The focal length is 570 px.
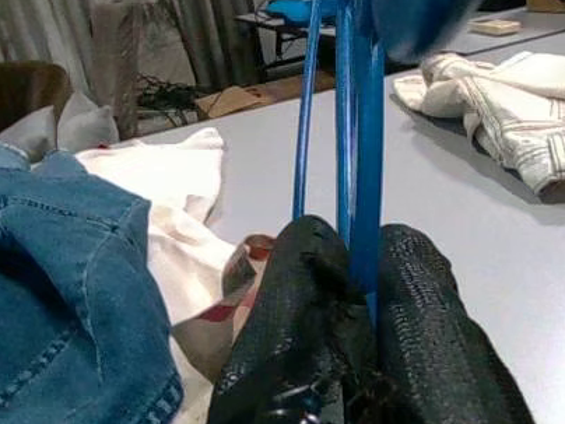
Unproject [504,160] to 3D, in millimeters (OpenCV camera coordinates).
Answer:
(190, -44, 477)

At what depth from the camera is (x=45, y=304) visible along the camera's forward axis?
0.31 metres

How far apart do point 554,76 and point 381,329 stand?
56.9cm

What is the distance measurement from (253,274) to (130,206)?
0.331ft

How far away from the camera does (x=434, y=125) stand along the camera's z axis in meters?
0.63

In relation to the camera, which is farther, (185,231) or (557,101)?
(557,101)

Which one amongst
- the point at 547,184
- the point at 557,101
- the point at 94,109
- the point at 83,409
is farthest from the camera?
the point at 94,109

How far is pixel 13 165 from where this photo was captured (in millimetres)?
456

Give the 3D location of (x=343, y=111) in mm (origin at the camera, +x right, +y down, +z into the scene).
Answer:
(10, -17, 94)

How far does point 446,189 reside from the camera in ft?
1.57

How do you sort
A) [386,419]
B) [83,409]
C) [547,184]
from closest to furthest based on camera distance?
[386,419]
[83,409]
[547,184]

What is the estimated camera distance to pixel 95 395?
233mm

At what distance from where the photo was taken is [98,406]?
220mm

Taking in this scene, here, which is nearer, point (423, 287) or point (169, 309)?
point (423, 287)

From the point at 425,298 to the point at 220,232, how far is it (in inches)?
16.05

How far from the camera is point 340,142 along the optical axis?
93 mm

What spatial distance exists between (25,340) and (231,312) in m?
0.10

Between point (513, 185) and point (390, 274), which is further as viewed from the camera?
point (513, 185)

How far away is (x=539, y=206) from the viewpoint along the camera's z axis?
42.3 centimetres

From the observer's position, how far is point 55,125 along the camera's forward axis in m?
1.55

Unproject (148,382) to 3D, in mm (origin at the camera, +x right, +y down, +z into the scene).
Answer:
(-51, 65, 221)
